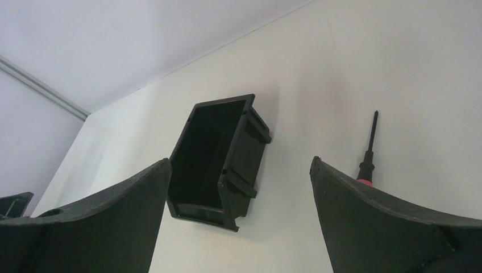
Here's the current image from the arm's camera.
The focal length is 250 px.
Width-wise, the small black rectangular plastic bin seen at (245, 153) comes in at 13.2 centimetres.
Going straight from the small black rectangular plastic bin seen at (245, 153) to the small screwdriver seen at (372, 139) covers 15.6 centimetres.
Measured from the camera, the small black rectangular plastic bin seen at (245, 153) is 32.5 centimetres away.
